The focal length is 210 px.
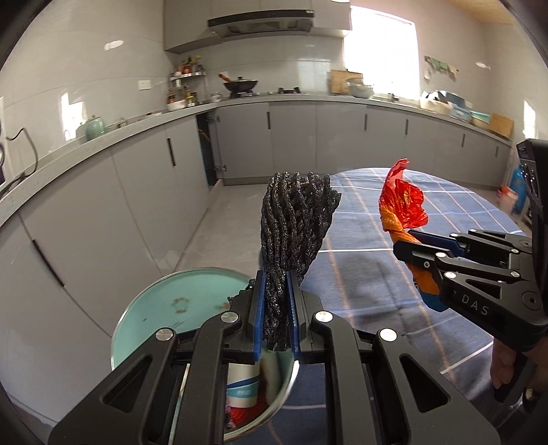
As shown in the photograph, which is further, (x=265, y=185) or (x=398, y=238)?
(x=265, y=185)

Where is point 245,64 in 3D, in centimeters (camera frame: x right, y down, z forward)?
(-29.4, -163.4, 168.5)

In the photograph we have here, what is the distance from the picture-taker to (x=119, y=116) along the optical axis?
1024 millimetres

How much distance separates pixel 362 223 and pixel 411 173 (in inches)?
12.43

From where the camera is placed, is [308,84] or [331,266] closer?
[331,266]

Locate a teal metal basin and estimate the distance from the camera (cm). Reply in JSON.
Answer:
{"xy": [164, 308], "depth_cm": 26.3}

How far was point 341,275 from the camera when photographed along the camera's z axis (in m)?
0.23

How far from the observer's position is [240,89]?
1557 mm

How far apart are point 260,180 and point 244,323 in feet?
6.04

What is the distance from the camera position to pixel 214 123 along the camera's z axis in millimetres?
1563

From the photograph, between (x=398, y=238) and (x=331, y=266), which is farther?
(x=331, y=266)

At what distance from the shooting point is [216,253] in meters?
1.17

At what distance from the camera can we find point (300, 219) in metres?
0.13

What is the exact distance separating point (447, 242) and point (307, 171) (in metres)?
1.75

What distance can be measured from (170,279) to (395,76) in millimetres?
2662

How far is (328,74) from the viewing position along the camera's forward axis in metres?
1.72

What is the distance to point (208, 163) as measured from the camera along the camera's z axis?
171.9cm

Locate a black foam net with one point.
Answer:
(295, 219)

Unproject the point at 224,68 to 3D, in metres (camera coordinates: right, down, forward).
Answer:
(-0.518, -1.612, 1.704)
